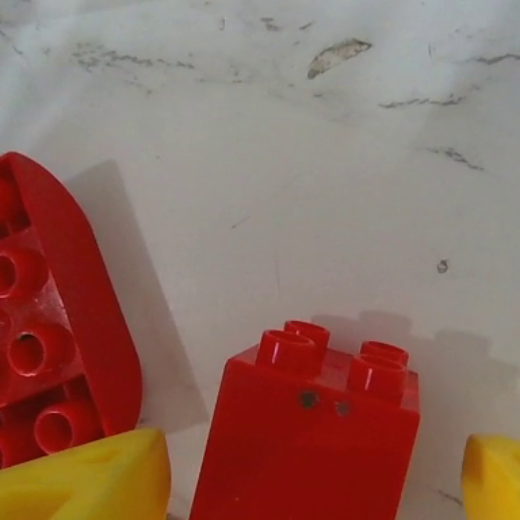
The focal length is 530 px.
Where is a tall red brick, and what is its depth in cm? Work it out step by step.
Position in the image: (302, 469)
Edges: (208, 440), (403, 487)
Apparent span = √((403 − 208)² + (487 − 440)²) = 201 px
Real span ≈ 3.2 cm
Depth = focal length × real span ÷ apparent span = 530 × 3.2 ÷ 201 = 8.4 cm
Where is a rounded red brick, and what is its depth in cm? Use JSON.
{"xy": [10, 312], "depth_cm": 10.6}
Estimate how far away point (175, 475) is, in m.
0.120
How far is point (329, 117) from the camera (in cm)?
11.4
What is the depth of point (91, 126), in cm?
12.4
